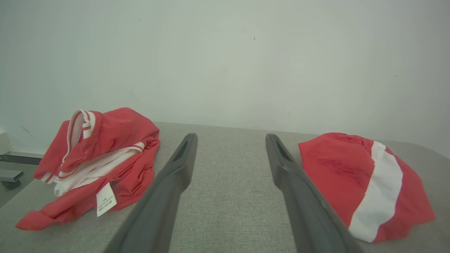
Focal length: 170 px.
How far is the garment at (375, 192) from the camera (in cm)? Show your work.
Physical span ≈ 19.6 cm
Endpoints: (331, 133), (407, 235)
Span in the image = √((407 - 331)² + (235 - 133)²) = 127 px
Depth = focal length × physical span / span in the image = 170 × 19.6 / 127 = 26.2 cm
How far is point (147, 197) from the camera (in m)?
0.066
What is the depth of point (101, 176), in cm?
22.2
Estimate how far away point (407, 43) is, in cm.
57.2
